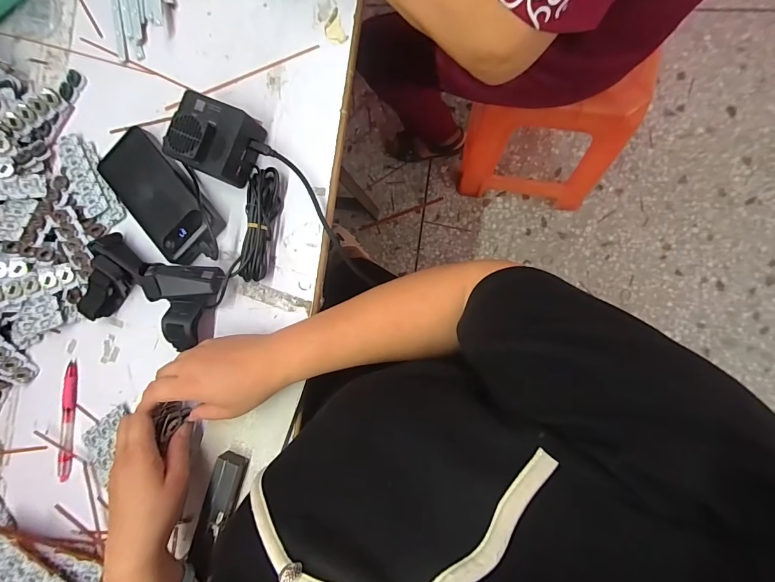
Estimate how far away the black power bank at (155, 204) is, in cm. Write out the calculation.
Opposite edges: (118, 140), (209, 256)
Physical span across the line of sight ~ 16.4 cm
Apparent span = sqrt((209 - 118)**2 + (256 - 140)**2) = 147 px
Focal length ~ 370 px
Distance from the camera = focal length * physical span / apparent span = 370 * 16.4 / 147 = 41.3 cm
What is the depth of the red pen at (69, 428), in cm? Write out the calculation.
Opposite edges: (72, 360), (63, 482)
Physical span across the line of sight ~ 14.7 cm
Apparent span = sqrt((72 - 63)**2 + (482 - 360)**2) = 122 px
Distance from the camera = focal length * physical span / apparent span = 370 * 14.7 / 122 = 44.6 cm
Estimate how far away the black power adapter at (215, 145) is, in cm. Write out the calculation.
Opposite edges: (171, 119), (257, 157)
Physical span across the line of sight ~ 9.9 cm
Apparent span = sqrt((257 - 171)**2 + (157 - 119)**2) = 94 px
Distance from the camera = focal length * physical span / apparent span = 370 * 9.9 / 94 = 39.0 cm
